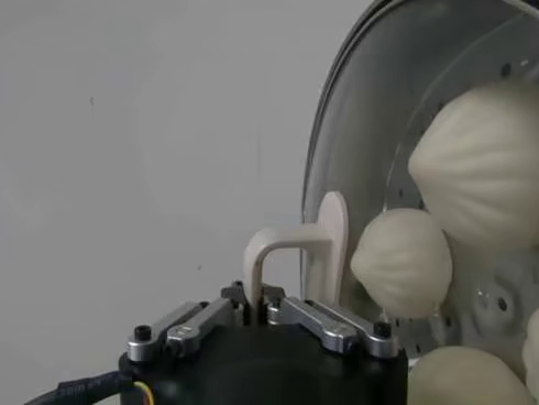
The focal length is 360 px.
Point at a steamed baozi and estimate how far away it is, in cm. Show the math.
Pixel: (400, 261)
Edges: (373, 221), (438, 304)
Apparent size = √((438 - 373)² + (304 - 221)²) = 105 px
Real size ≈ 6.7 cm
Distance = focal length · real size / apparent size = 360 · 6.7 / 105 = 23.0 cm
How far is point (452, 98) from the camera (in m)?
0.22
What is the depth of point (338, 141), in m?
0.27
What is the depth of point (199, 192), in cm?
49.3
